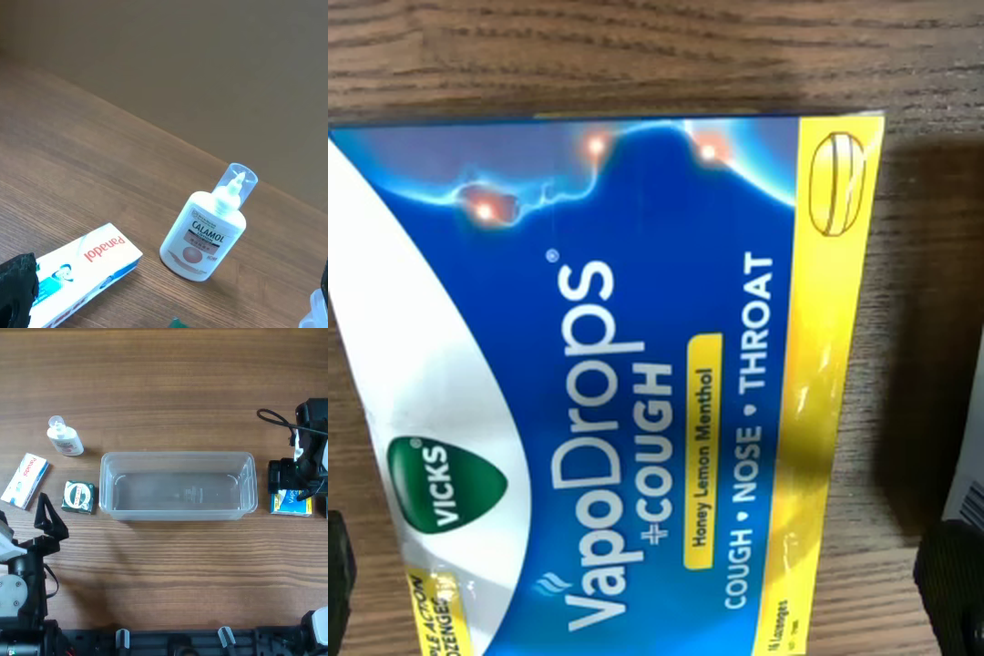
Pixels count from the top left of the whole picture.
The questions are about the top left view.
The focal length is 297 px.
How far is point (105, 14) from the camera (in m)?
0.56
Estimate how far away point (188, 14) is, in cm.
52.7
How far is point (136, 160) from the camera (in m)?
0.48
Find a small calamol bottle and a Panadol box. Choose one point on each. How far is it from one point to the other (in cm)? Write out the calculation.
Small calamol bottle: pixel (209, 234), depth ≈ 28.9 cm
Panadol box: pixel (86, 264), depth ≈ 25.1 cm
Offset across the image ≈ 10.9 cm
Depth offset = 28.9 − 25.1 = 3.8 cm
Total distance = √(offset across the image² + depth offset²) = √(10.9² + 3.8²) = 11.5 cm
